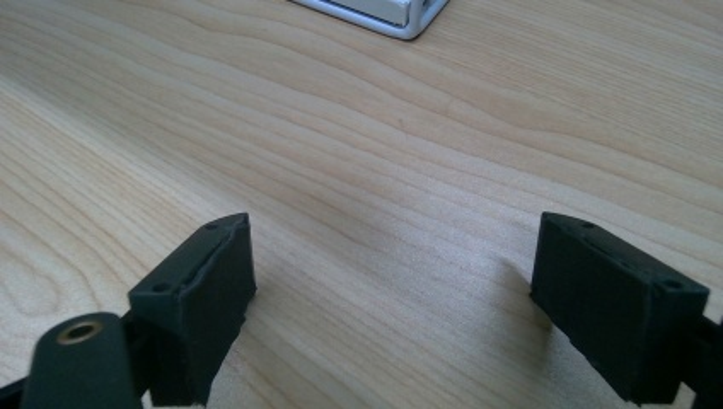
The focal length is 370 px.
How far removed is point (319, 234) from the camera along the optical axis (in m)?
0.11

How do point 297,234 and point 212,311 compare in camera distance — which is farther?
point 297,234

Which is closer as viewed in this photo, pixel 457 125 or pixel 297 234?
pixel 297 234

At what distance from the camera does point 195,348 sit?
61 mm

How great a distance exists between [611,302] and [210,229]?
7.8 cm

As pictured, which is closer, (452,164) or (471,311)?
(471,311)

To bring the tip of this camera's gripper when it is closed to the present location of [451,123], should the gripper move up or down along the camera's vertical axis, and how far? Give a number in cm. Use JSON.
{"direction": "up", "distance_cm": 3.7}

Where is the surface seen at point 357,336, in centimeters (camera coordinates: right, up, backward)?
(-0.1, -3.3, -9.4)

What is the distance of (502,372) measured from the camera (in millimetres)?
90

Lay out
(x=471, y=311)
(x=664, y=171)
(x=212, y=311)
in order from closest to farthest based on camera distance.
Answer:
(x=212, y=311) → (x=471, y=311) → (x=664, y=171)

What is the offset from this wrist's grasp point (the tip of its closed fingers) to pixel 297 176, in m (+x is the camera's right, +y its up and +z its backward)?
(-0.029, 0.018, -0.006)

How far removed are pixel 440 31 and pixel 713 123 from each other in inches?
4.11

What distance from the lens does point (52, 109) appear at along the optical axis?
13.2 centimetres

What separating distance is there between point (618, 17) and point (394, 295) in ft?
0.53

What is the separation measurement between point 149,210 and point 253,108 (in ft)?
0.16

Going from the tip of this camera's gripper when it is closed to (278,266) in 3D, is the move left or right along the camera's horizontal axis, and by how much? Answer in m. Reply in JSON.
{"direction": "left", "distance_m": 0.032}

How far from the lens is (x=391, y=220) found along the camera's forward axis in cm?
11.1

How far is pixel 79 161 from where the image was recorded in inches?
4.75

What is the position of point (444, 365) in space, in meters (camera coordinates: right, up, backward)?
(0.021, -0.039, -0.091)

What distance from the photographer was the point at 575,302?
73 mm

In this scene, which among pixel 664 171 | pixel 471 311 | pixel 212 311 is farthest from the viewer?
pixel 664 171

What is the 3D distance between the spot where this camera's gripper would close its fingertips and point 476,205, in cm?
2.8

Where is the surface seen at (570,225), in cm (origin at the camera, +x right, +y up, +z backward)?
(4.4, -0.4, -7.7)

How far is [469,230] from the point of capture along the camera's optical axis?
10.9 cm

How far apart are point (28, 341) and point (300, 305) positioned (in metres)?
0.07

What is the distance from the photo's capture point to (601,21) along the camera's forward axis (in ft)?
0.52

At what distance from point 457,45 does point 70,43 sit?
15.8 centimetres
